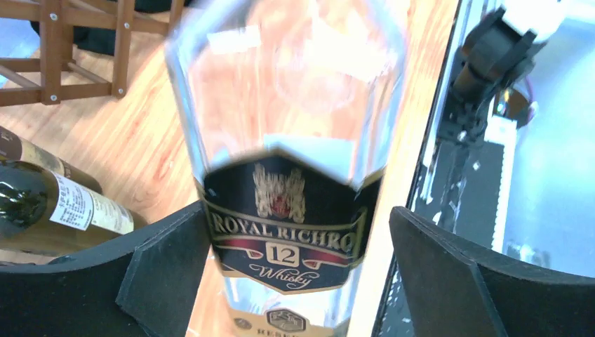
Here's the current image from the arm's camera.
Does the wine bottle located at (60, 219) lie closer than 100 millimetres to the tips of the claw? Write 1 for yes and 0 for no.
0
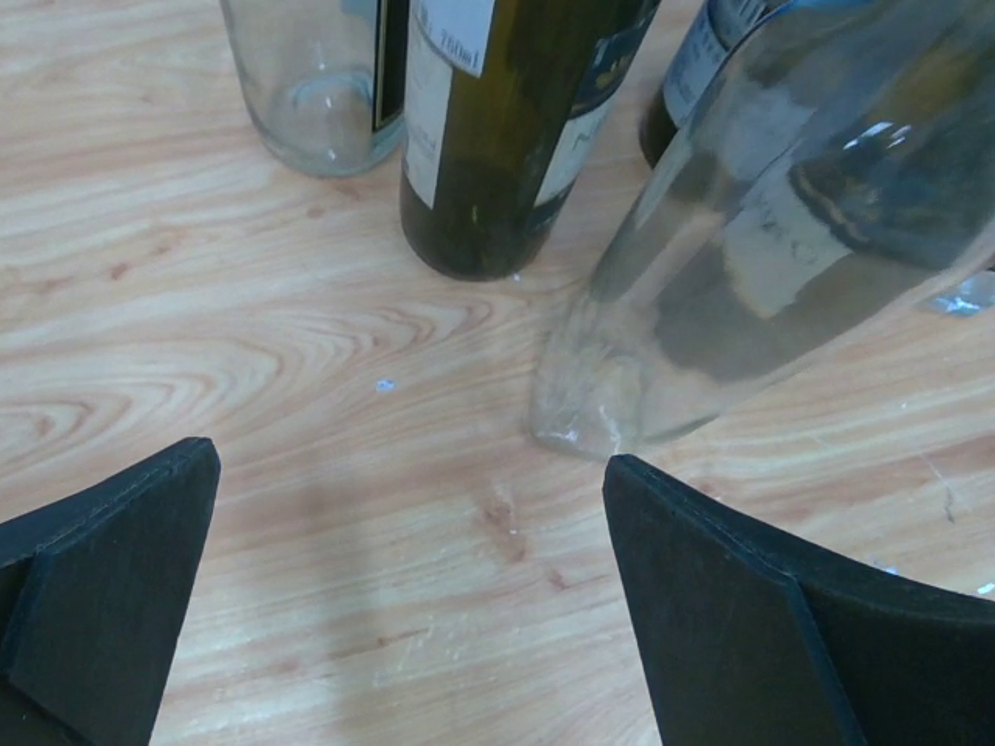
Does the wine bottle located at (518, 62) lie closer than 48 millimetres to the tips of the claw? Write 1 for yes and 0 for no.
0
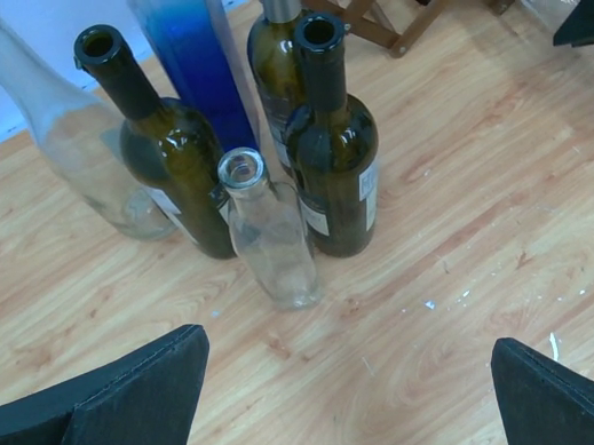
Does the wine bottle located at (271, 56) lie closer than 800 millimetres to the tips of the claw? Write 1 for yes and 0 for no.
1
